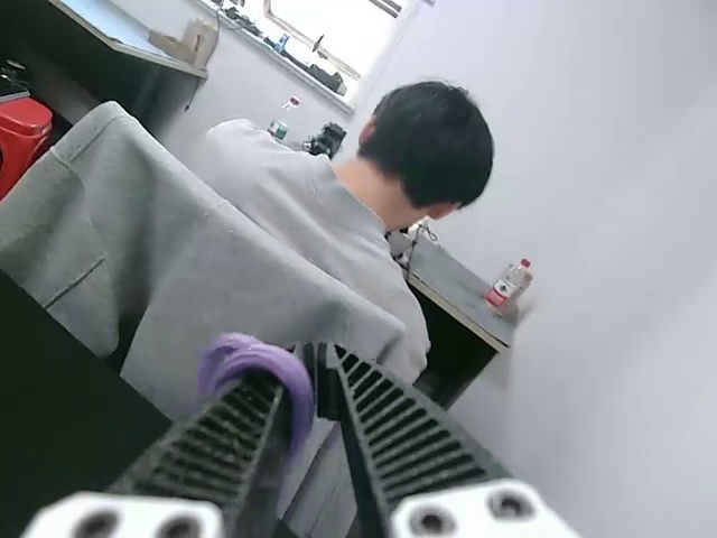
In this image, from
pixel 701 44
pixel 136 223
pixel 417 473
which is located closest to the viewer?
pixel 417 473

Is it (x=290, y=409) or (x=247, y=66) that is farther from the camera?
(x=247, y=66)

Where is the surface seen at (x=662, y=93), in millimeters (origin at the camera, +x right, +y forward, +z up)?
(1179, 1924, 647)

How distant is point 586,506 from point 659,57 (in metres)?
1.67

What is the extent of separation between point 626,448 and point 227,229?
1.01 metres

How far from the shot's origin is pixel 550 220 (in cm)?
205.4

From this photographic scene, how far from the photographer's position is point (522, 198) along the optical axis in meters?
2.07

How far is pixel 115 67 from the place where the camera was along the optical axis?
2.10 metres

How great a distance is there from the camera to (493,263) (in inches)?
83.52

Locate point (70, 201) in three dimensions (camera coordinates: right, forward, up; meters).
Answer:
(-0.371, 0.671, 0.083)

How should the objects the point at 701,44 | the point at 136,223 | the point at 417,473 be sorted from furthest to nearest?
the point at 701,44, the point at 136,223, the point at 417,473

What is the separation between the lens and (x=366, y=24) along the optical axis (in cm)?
219.6

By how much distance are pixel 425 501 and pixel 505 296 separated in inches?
75.11

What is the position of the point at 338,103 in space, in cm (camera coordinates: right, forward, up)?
(-5.6, 224.5, 71.1)

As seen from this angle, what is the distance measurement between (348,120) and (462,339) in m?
1.10

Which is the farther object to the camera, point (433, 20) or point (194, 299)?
point (433, 20)

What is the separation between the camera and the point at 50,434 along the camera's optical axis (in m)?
0.45

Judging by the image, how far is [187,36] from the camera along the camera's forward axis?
222.6 cm

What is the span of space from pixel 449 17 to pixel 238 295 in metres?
1.80

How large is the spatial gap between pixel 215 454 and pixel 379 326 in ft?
1.82

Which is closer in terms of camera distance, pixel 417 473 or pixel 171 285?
pixel 417 473

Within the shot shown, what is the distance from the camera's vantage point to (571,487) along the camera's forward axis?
1198mm

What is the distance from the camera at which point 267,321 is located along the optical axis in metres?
0.66
